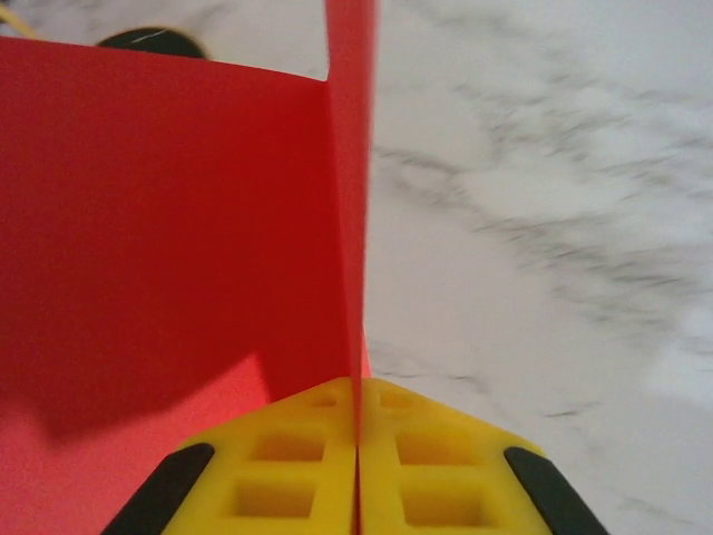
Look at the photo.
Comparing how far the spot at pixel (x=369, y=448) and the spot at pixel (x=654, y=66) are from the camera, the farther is the spot at pixel (x=654, y=66).
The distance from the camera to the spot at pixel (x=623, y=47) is 230 mm.
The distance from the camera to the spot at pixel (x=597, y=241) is 206 mm.
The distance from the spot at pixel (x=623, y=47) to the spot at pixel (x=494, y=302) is 156 mm.
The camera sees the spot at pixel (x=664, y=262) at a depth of 196 mm.
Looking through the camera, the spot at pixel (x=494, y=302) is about 210 mm away.
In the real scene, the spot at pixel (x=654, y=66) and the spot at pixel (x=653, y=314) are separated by 131 mm, point to point.
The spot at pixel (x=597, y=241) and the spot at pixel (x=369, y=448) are 186 mm apart.
